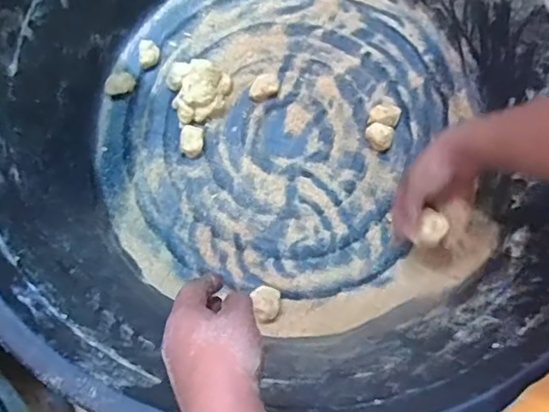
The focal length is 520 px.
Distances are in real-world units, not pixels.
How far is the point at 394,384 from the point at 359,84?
1.399ft

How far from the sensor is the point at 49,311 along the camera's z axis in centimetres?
44.8

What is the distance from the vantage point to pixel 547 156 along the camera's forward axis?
1.453 feet

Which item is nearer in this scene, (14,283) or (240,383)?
(240,383)

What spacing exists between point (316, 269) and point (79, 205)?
30.9cm

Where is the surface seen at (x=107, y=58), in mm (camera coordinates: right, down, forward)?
(-232, -205, 723)

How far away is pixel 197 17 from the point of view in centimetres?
75.0

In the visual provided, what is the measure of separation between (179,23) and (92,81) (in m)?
0.152

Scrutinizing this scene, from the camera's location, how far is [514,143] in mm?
472

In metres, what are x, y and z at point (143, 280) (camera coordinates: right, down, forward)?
(-0.167, 0.095, 0.663)

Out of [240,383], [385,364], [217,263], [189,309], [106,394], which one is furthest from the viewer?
[217,263]

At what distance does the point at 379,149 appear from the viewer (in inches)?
27.95

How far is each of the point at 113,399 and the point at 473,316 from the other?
13.86 inches

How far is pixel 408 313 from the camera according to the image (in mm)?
626

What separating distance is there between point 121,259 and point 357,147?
1.130 feet

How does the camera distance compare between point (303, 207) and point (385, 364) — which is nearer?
point (385, 364)

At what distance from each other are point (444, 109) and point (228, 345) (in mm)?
526

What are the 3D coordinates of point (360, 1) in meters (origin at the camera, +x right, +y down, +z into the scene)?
(0.126, -0.300, 0.764)

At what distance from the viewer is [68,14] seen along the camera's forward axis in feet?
2.060

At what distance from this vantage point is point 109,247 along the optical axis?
0.646m

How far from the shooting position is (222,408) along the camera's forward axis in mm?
286

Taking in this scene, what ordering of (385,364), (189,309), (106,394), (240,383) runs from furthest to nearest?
(385,364) → (106,394) → (189,309) → (240,383)
